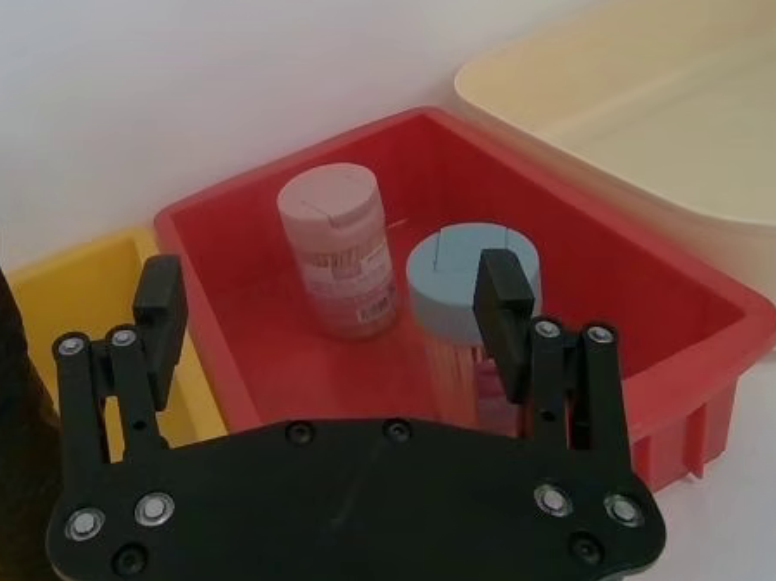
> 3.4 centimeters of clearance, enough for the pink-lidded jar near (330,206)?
No.
